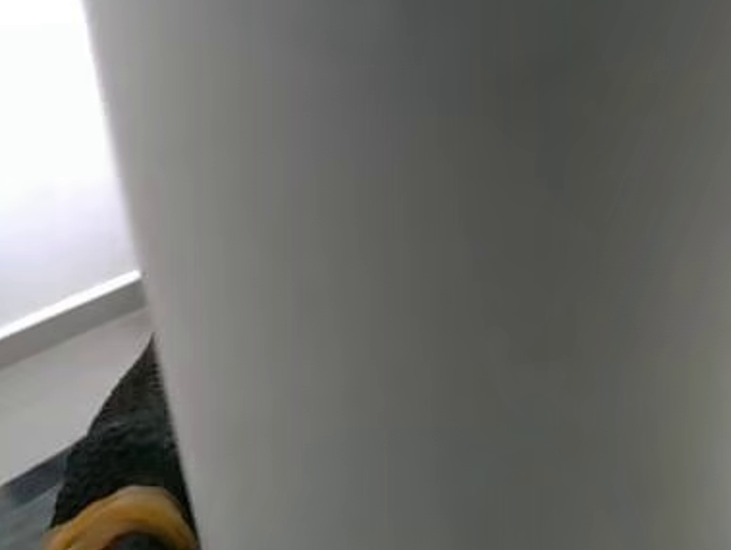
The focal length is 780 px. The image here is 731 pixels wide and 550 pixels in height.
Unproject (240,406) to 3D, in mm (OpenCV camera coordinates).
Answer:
(-9, 10, 59)

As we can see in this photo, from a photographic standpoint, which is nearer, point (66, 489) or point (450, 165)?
point (450, 165)

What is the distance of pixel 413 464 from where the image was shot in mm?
57

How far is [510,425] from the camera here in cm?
5.6

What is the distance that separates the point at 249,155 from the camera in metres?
0.050

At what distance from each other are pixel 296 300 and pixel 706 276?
1.07 inches

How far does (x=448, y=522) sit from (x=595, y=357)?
17 millimetres

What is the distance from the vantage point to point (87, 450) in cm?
7.3

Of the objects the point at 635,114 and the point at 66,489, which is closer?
the point at 635,114

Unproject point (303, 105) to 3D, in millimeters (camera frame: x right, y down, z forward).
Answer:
(-4, -11, 48)

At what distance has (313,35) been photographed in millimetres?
47

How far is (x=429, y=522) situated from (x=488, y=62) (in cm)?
3.4

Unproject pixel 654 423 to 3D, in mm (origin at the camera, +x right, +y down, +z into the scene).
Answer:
(21, 10, 57)

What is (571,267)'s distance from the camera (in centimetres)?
5.0

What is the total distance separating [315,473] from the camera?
59mm

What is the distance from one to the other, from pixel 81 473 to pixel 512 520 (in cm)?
3.9

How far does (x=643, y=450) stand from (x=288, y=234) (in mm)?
30

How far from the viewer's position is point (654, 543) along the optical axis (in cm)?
6.3

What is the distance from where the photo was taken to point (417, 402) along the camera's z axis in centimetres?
5.6

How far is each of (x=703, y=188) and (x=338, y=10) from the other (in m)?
0.025
